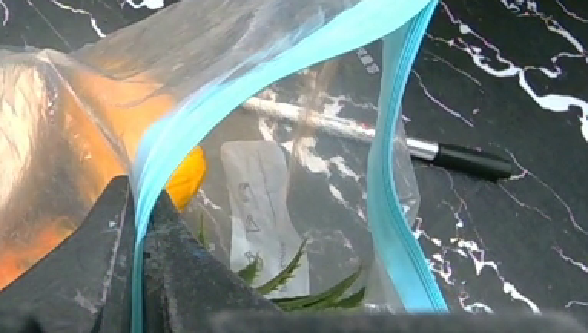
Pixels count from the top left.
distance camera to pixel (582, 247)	41.8 centimeters
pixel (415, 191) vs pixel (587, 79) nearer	Pixel (415, 191)
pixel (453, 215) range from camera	40.3 centimeters
